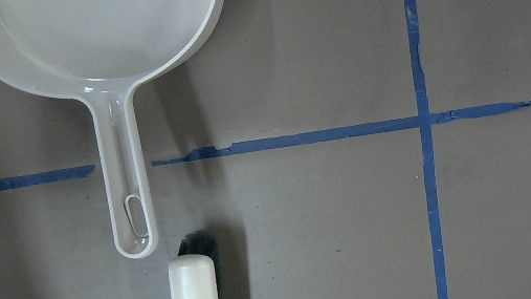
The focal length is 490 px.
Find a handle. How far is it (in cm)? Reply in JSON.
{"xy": [120, 154], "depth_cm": 37.5}
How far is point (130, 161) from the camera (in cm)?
37.5
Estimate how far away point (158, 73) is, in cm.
37.3
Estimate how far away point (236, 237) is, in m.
0.458
